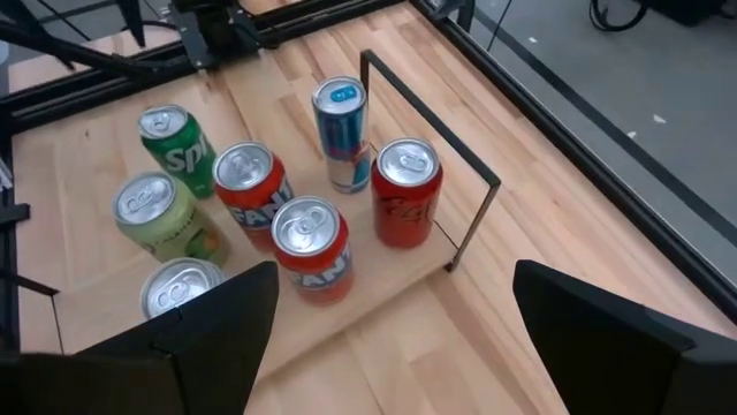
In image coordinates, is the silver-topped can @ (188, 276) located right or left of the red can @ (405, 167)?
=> left
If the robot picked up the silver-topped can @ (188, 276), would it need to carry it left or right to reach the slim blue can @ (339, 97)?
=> right
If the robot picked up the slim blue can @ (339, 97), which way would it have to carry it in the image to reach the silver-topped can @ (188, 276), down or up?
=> down
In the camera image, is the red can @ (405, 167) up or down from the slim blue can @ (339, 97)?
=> down
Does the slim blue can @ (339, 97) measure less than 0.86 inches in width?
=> nope
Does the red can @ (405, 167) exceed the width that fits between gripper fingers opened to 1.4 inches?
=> yep
